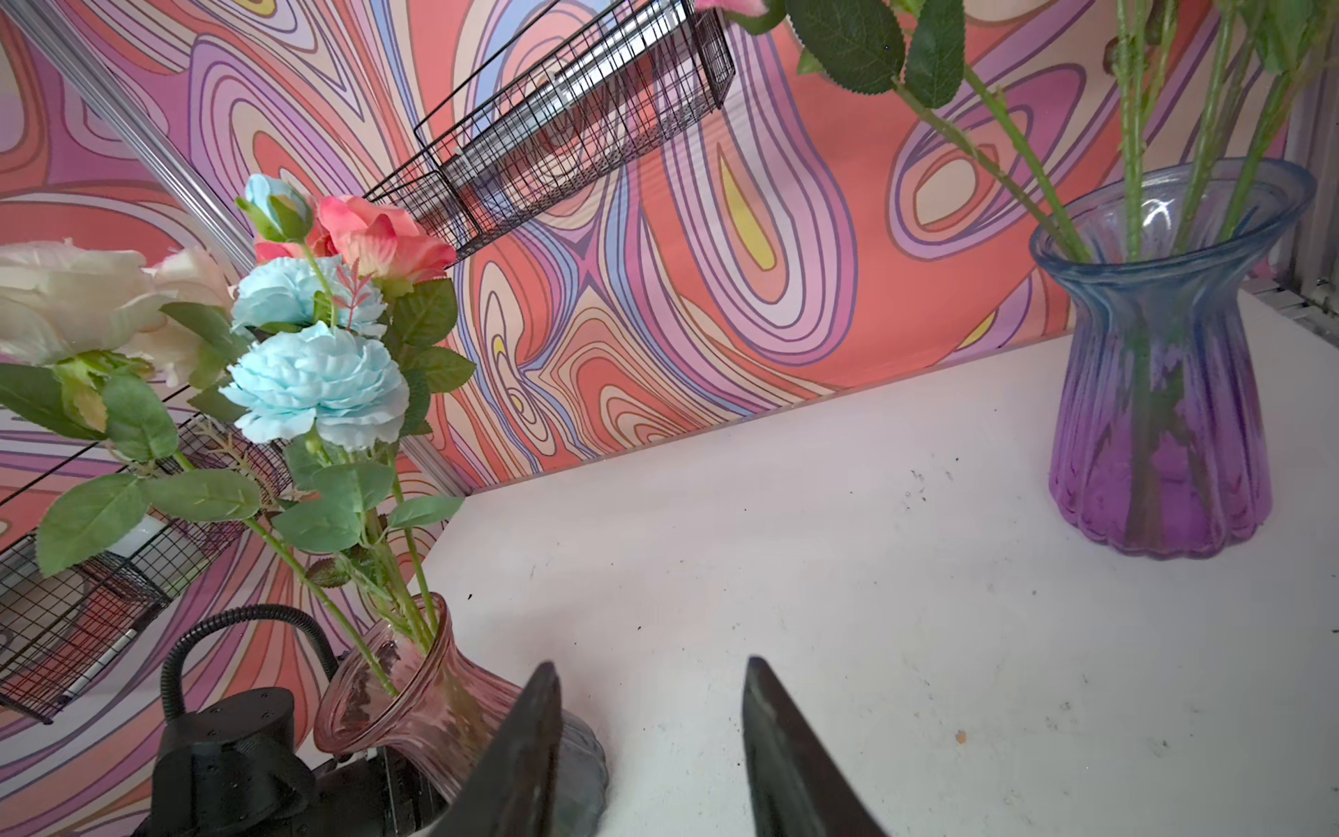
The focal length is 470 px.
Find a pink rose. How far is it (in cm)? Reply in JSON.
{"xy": [379, 239], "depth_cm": 30.3}
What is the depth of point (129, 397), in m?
0.260
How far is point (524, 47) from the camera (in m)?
0.531
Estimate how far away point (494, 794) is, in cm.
6.3
